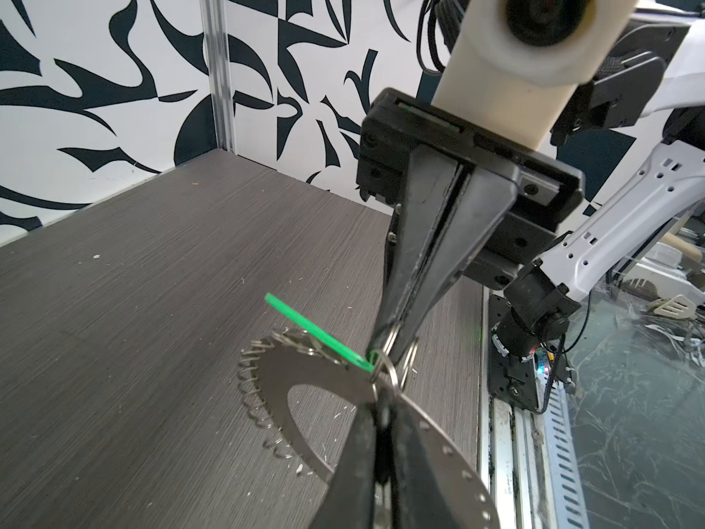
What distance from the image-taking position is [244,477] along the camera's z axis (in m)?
0.32

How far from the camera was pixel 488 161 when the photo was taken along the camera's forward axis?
0.11 m

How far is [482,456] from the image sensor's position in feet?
1.17

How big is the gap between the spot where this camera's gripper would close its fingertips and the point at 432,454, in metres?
0.02

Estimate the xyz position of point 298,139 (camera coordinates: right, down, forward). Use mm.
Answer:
(-134, -301, 759)

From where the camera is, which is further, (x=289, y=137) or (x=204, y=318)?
(x=289, y=137)

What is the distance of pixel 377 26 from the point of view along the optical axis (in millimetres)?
561

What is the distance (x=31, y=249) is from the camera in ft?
1.55

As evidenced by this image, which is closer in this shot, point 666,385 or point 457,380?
point 457,380

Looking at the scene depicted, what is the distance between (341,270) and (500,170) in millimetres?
444

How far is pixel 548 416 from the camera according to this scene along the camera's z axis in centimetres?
40.0

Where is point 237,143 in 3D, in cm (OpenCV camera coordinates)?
(-31.2, -31.3, 83.3)

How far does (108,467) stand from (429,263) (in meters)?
0.37

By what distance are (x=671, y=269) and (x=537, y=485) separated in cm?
63.5

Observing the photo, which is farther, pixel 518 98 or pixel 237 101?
pixel 237 101

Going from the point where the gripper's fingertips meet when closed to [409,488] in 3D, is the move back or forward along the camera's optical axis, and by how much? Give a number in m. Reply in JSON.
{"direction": "back", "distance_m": 0.034}

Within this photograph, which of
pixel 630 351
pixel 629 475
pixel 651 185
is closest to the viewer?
pixel 651 185

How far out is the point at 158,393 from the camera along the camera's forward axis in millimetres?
360

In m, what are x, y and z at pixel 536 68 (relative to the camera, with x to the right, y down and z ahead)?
(0.049, -0.049, 0.072)

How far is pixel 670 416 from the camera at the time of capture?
425 millimetres

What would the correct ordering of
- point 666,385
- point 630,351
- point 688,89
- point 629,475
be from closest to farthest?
point 688,89 → point 629,475 → point 666,385 → point 630,351

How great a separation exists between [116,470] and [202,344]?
13.3 centimetres

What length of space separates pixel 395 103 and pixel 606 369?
0.59 metres

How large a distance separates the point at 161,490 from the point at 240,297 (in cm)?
22.5

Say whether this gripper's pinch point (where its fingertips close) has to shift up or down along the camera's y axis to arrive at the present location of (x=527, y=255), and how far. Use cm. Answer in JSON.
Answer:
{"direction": "up", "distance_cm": 5.2}

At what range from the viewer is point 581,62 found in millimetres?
67

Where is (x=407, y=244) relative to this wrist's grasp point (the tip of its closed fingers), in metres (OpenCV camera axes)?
(0.012, -0.054, 0.010)
